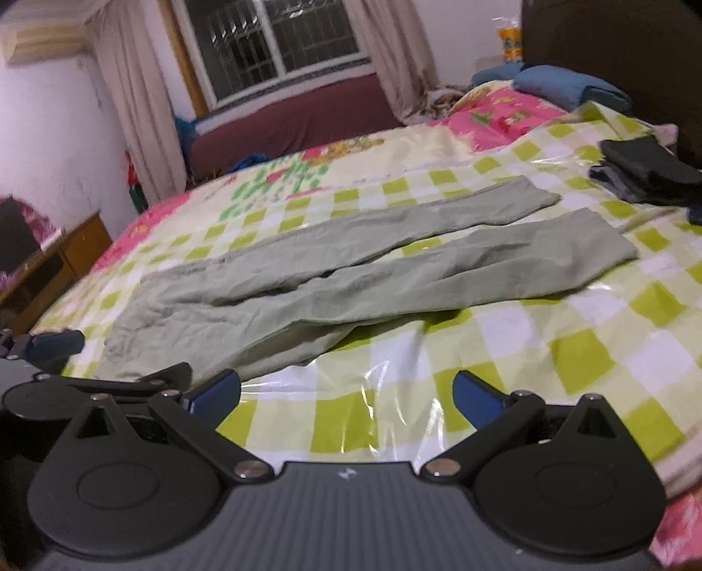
> Pixel [317, 343] — depth? Tell me briefly.
Approximately 330 millimetres.
> Please report the distance between the lens and pixel [190, 105]. Answer in a sentence.
Pixel [190, 105] sits about 2034 millimetres away.
> Which has the larger distance to the camera, pixel [523, 547] or pixel [168, 438]? Answer in a sentence.
I think pixel [168, 438].
> From pixel [190, 105], how far is pixel [127, 468]? Answer in a sentence.
They're about 2765 millimetres apart.
> how far behind pixel [127, 468], depth-wise, is pixel [512, 326]? Tell me briefly.
About 226 millimetres further away.
> How far apart, point to point, are pixel [317, 343] and pixel [512, 326]? Tell me briefly.
Close to 192 millimetres.
> Quick one: depth of pixel [190, 238]? Tell me briefly.
756 millimetres, roughly.
> I'm wondering how far pixel [523, 547] is from pixel [168, 438]. Tell me briefly.
Roughly 82 millimetres.
